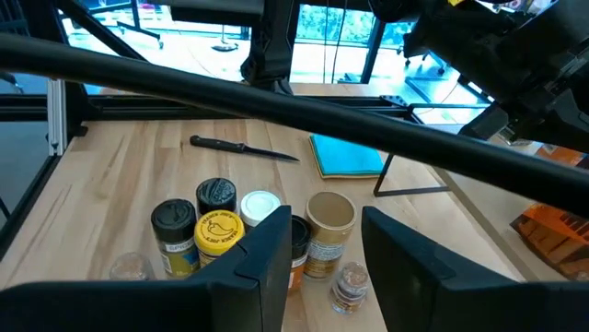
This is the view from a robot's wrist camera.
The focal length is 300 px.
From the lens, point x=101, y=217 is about 16 inches away.
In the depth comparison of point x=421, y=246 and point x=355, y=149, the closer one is point x=421, y=246.
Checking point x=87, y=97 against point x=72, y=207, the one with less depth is point x=72, y=207.
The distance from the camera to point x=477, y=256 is 18 inches.
